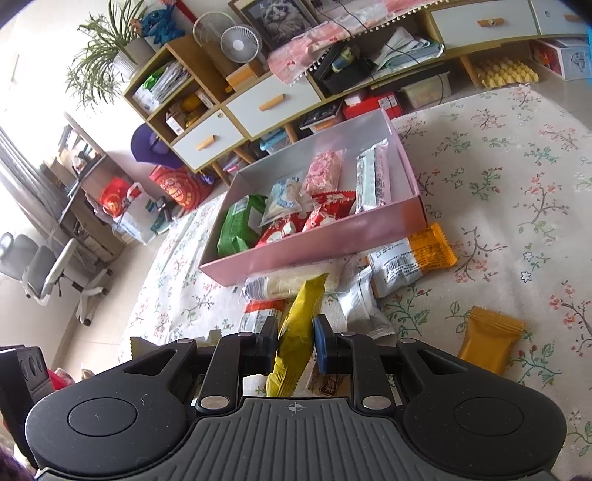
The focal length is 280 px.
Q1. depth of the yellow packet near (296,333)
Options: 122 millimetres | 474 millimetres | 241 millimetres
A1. 122 millimetres

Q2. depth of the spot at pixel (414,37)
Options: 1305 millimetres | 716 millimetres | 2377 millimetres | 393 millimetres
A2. 716 millimetres

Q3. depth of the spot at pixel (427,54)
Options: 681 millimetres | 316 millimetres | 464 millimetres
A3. 681 millimetres

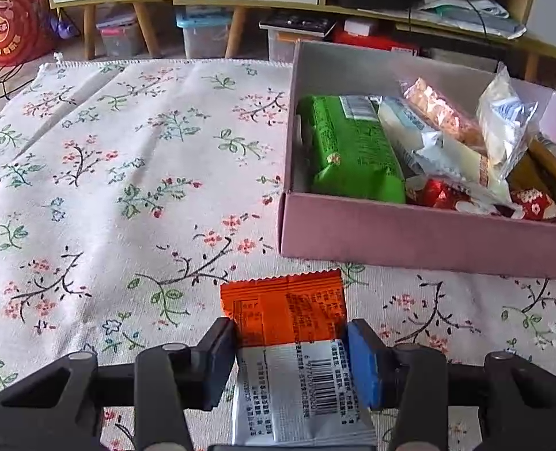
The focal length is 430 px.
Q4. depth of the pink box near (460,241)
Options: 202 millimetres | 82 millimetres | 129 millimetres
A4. 202 millimetres

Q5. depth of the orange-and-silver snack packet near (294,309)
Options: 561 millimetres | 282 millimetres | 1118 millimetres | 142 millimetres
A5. 142 millimetres

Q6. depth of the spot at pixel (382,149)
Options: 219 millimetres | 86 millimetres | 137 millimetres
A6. 219 millimetres

